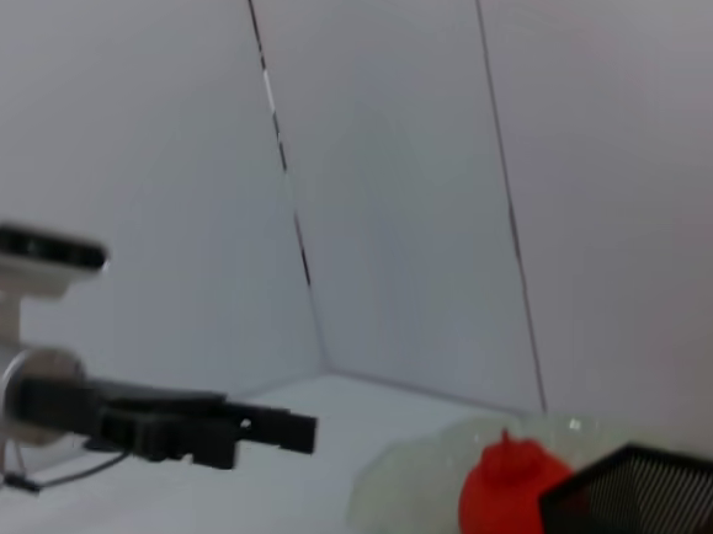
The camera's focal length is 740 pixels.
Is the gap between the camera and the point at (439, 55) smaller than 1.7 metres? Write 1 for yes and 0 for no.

1

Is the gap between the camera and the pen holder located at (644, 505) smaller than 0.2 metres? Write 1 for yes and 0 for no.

0

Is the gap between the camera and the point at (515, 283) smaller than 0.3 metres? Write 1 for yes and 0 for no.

0

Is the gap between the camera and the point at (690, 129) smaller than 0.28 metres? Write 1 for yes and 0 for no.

0

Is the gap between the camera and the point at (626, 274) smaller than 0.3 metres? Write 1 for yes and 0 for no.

0

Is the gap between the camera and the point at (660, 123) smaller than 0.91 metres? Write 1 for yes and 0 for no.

1

